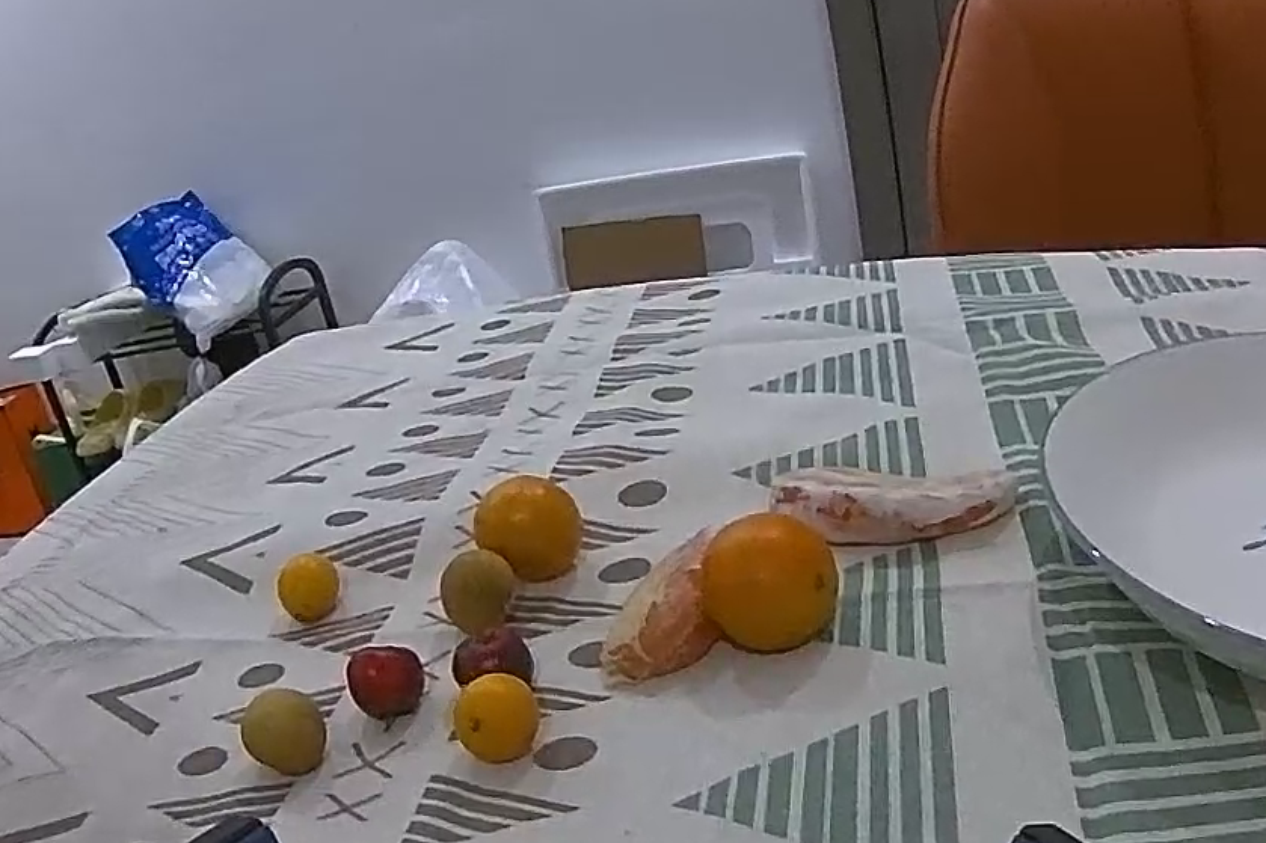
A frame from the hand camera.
Which way, right or left, would the small orange at (767, 567) travel in the picture if someone kicked it straight away from the small yellow fruit at (498, 711)? -> Right.
If the small orange at (767, 567) were pushed straight toward the small yellow fruit at (498, 711), which way would it move from the camera's view, right or left? -> Left.
